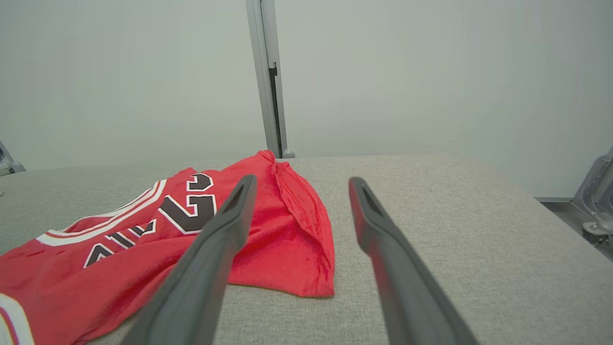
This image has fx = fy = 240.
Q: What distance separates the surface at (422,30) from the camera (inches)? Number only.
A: 21.7
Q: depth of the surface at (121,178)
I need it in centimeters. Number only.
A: 40.7
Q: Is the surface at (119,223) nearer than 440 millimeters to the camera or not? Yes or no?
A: yes
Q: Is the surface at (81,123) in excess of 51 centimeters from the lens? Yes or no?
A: yes
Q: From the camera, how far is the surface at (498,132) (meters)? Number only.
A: 0.661
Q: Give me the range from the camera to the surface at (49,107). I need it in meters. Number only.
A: 0.694
